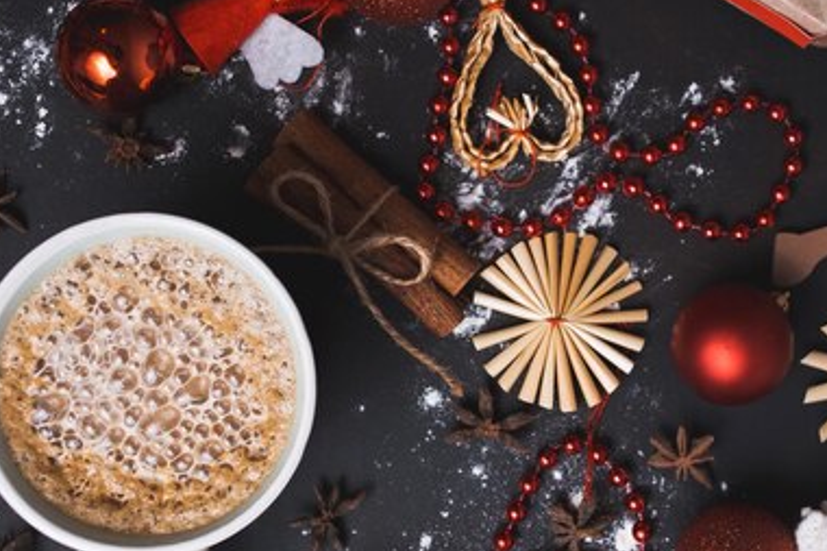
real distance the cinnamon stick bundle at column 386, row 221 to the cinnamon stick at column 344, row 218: 12 mm.
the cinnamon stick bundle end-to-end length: 70 mm.
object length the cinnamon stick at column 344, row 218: 71 mm.
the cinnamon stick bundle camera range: 556 mm.
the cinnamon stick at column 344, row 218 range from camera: 554 mm.
